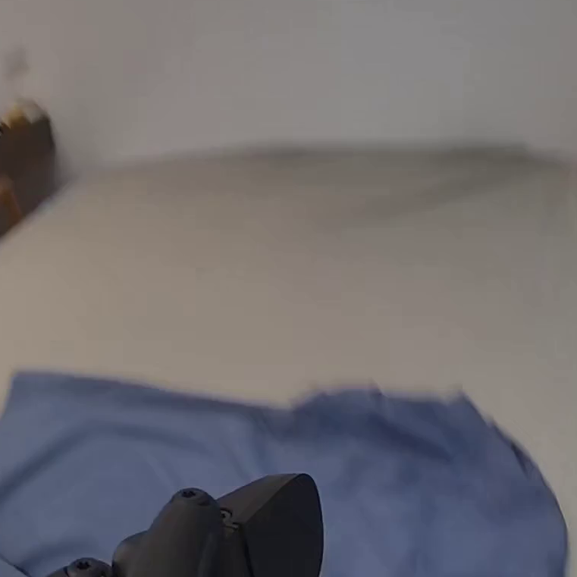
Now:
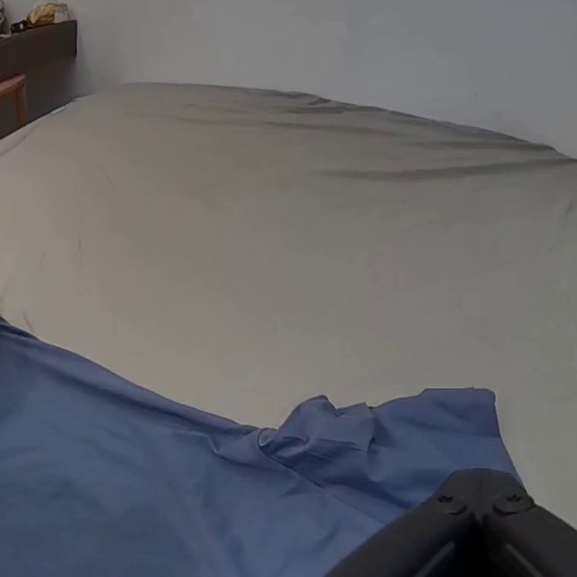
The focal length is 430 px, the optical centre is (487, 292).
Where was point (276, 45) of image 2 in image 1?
[243, 104]
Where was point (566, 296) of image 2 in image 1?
[554, 298]
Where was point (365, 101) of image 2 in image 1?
[339, 141]
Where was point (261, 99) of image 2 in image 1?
[239, 159]
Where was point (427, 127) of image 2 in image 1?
[402, 155]
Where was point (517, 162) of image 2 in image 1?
[494, 173]
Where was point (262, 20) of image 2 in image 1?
[225, 82]
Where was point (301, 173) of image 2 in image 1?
[286, 226]
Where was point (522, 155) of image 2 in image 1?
[498, 164]
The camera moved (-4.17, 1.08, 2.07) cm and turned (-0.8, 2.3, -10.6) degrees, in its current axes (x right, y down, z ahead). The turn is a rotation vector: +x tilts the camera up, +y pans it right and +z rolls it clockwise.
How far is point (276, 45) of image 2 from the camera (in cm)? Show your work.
Same point in image 1: (243, 104)
Lens distortion: too large to triangulate
Depth by eye: about 100.3 cm
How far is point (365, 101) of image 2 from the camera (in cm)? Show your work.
Same point in image 1: (339, 141)
Lens distortion: too large to triangulate
Depth by eye: about 111.8 cm
